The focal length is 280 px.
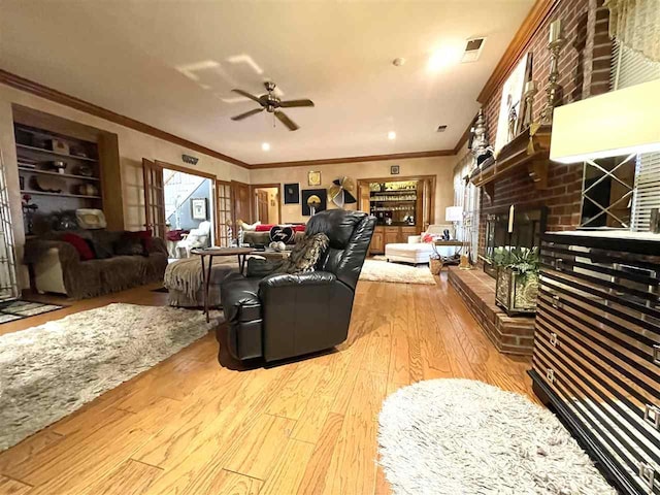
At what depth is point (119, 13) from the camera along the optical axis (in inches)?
86.0

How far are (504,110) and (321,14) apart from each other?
2.04 meters

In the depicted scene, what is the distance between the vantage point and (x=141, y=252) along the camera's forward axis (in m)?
4.23

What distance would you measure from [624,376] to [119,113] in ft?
19.4

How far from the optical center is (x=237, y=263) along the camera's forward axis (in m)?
3.28

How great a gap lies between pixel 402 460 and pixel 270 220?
30.2 ft

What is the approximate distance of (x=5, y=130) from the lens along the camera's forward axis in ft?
10.5

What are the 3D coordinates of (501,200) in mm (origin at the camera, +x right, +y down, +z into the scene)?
(1961, -536, 3201)

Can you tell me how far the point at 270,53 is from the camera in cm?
271

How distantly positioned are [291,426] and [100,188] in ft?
17.2

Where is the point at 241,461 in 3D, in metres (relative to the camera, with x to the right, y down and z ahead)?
(-0.34, 0.84, 1.10)

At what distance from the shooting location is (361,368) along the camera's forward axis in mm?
1781

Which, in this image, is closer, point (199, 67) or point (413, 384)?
point (413, 384)

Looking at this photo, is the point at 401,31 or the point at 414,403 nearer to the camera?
the point at 414,403

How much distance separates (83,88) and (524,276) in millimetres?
5151

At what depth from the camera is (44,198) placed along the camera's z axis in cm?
421

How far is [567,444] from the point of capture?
3.70ft

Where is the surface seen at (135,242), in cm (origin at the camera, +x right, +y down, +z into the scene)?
(-293, -7, 422)

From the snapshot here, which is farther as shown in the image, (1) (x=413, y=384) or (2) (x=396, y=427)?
(1) (x=413, y=384)

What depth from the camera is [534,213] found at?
7.67 feet

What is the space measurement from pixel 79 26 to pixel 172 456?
328 centimetres

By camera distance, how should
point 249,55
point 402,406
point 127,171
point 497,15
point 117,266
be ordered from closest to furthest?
1. point 402,406
2. point 497,15
3. point 249,55
4. point 117,266
5. point 127,171

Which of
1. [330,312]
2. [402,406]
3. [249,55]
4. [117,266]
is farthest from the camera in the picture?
[117,266]
